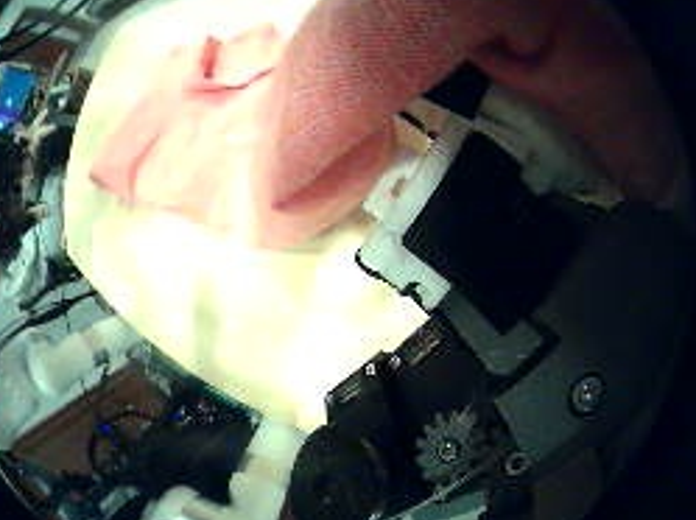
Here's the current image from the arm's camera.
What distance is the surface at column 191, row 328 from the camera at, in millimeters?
~297 mm
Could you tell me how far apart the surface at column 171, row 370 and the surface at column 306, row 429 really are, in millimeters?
~370 mm
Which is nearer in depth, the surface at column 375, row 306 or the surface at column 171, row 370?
The surface at column 375, row 306
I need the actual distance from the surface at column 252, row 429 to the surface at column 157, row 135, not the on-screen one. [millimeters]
~628 mm
